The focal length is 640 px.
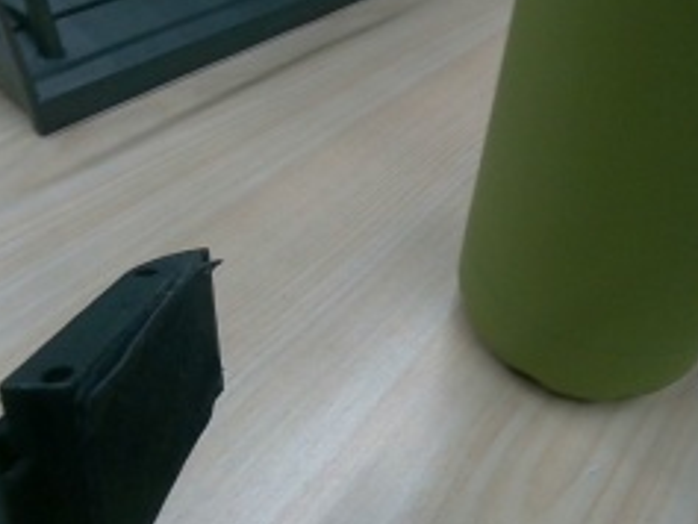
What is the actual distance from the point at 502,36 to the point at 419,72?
0.205 feet

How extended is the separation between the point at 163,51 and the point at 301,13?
78 millimetres

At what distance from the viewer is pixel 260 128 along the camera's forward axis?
24.4 cm

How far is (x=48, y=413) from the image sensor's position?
6.5cm

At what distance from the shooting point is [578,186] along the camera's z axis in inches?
4.73

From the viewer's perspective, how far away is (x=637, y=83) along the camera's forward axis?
10.2 centimetres

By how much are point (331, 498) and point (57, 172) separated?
5.67 inches

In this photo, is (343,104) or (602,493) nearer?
(602,493)

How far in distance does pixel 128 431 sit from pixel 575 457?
116mm

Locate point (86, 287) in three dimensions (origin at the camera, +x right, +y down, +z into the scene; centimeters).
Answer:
(-7.2, 0.7, 18.6)

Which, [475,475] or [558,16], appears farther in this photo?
[475,475]

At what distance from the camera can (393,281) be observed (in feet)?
0.629

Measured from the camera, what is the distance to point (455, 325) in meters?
0.181

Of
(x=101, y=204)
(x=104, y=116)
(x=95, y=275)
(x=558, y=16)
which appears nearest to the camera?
(x=558, y=16)

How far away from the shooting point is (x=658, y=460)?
0.503ft

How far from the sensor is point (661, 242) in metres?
0.120

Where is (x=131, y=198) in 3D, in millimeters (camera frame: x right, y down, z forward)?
(-69, -21, 212)

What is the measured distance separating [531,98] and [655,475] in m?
0.097

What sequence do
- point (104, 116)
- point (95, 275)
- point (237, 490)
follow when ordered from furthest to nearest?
point (104, 116)
point (95, 275)
point (237, 490)

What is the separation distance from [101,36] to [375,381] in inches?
6.78

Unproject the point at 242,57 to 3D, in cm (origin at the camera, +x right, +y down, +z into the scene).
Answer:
(-4.5, -8.9, 27.9)

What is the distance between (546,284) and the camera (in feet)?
0.457

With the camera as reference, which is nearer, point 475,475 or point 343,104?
point 475,475
